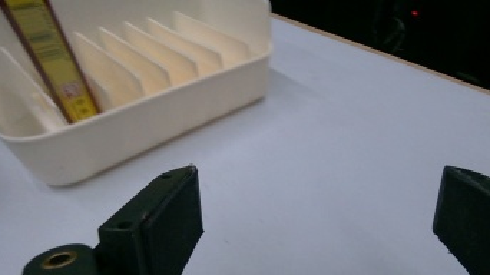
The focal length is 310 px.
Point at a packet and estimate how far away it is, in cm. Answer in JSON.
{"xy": [49, 53], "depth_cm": 19.2}
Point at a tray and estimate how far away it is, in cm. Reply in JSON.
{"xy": [151, 121], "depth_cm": 23.9}
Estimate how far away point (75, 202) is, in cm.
21.6
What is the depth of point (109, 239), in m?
0.064
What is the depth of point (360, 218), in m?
0.217
